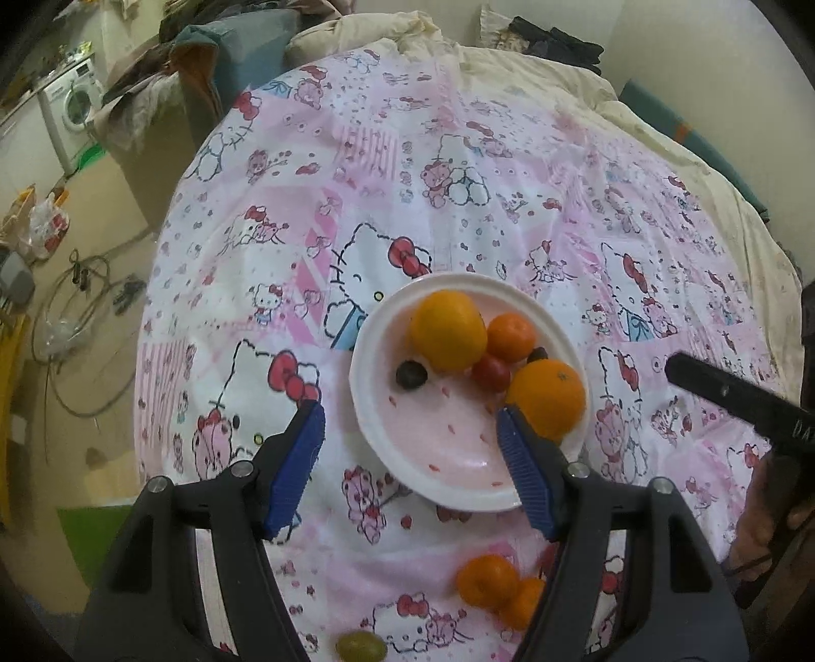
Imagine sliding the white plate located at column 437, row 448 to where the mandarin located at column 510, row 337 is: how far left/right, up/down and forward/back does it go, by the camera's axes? 2.4 inches to the right, 3.2 inches up and 1.0 inches forward
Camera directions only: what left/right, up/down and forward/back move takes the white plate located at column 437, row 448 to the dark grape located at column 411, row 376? 0.8 inches to the left, 2.1 inches up and 0.5 inches forward
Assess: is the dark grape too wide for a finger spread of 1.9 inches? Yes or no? No
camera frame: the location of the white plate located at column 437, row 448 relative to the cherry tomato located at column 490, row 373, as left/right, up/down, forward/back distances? 1.6 inches to the left, 2.1 inches down and 0.7 inches back
